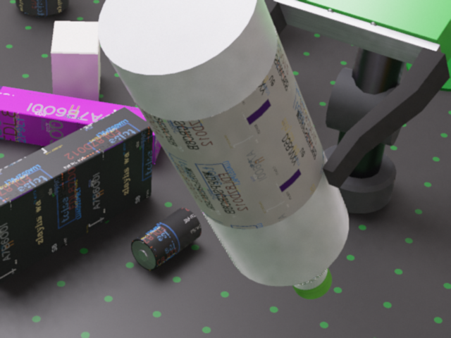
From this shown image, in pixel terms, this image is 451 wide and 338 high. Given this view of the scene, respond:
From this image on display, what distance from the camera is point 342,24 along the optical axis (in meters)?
0.701

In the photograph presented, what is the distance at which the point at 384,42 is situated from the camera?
68.8 cm

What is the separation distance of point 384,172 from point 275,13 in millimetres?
347

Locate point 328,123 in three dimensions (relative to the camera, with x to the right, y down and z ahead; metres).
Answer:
(0.098, -0.043, 0.991)

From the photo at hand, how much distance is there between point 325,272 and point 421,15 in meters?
0.205

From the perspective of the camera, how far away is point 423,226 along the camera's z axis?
1027 millimetres

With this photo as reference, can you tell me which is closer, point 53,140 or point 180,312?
point 180,312

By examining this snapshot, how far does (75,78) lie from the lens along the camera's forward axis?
3.671ft

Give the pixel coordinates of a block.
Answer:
[76,60]

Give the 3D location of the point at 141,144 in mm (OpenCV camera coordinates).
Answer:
(-79, -24, 981)

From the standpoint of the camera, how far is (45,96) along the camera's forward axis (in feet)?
3.570

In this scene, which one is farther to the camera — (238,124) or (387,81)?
(387,81)

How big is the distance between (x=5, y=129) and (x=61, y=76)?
87mm

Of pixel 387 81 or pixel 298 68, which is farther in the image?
pixel 298 68

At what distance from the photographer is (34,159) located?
0.928 m

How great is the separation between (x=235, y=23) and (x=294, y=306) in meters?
0.454

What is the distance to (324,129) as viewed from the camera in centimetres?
114.1

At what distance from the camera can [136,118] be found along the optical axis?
986 mm

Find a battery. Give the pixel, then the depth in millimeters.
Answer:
[165, 239], 944 millimeters
